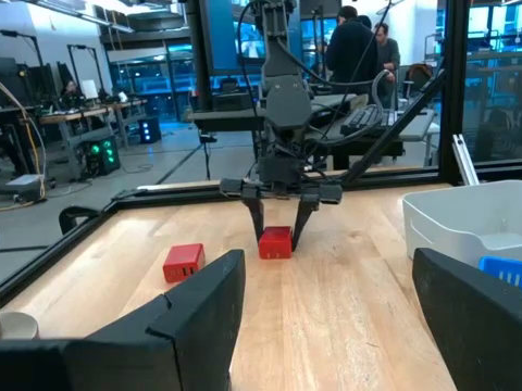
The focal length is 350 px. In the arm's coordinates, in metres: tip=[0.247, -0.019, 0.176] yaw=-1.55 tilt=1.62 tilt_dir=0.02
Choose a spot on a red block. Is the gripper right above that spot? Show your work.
Red block: pixel (276, 238)
Going straight down, the gripper lands: below the image
Error right in the image ≈ -0.051 m
Error up in the image ≈ 0.376 m
Image right, in the arm's axes = (cos(yaw), sin(yaw)) = (cos(-1.55), sin(-1.55)) = (0.021, -1.000)
Image up, in the arm's axes = (-sin(yaw), cos(yaw)) = (1.000, 0.021)
Move = error right * image right + error up * image up = -0.051 * (0.021, -1.000) + 0.376 * (1.000, 0.021) = (0.375, 0.059) m
Target = tip + move = (0.247, -0.019) + (0.375, 0.059) = (0.622, 0.040) m
Distance to move = sqrt(0.375^2 + 0.059^2) = 0.380 m
Lined up (within 0.02 m)? 0.380 >= 0.02, so no
